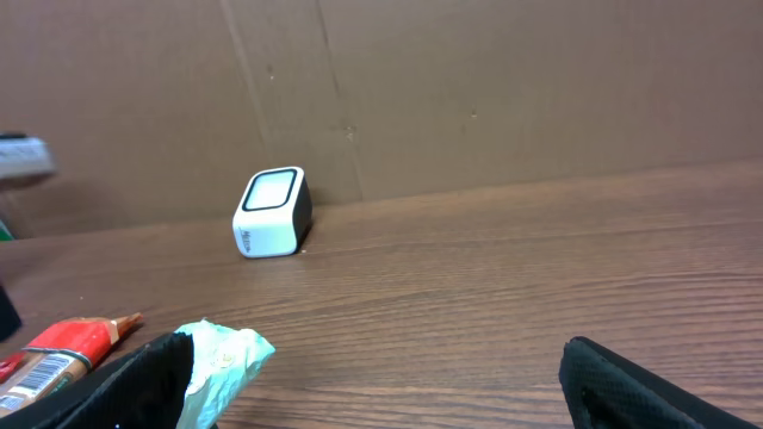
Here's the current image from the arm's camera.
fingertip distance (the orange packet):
434 millimetres
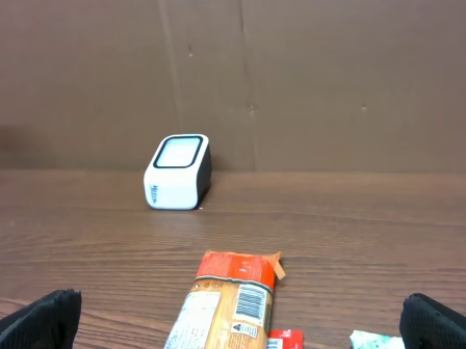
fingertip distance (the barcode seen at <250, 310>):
219 millimetres
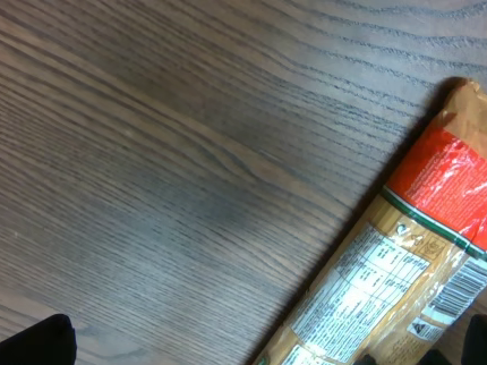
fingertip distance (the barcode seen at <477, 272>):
158 millimetres
